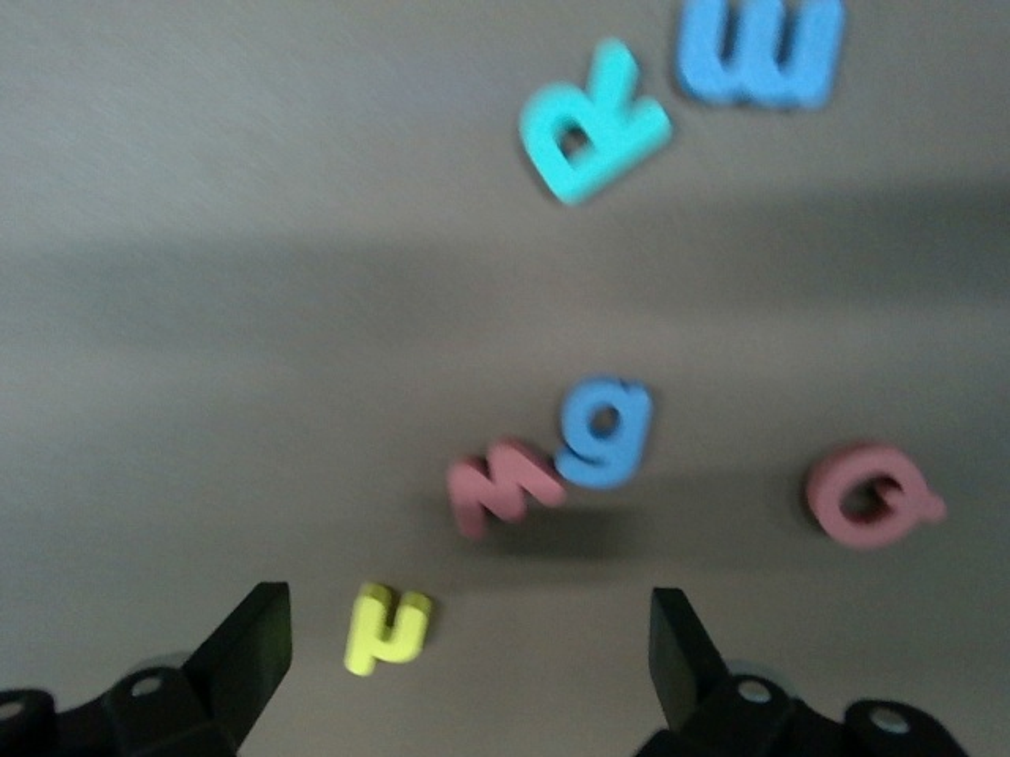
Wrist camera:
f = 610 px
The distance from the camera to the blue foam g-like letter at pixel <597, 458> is 7.3 in.
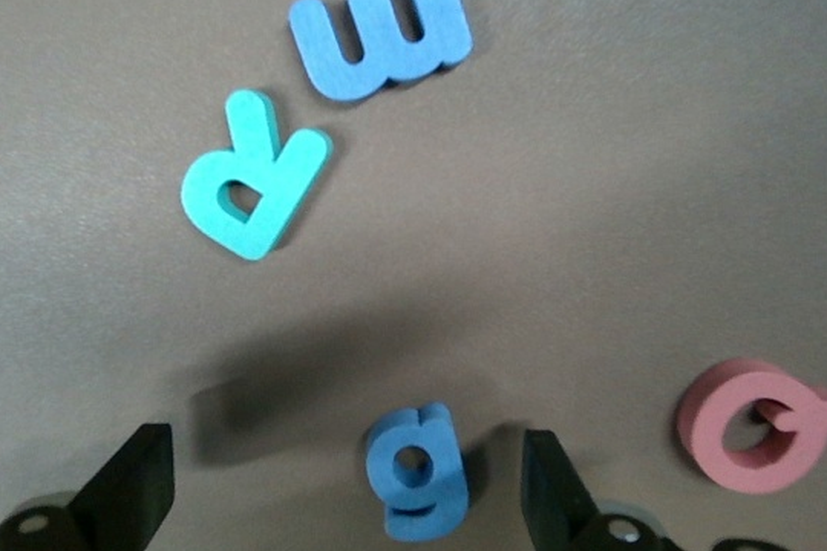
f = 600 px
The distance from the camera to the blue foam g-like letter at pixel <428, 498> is 5.9 in.
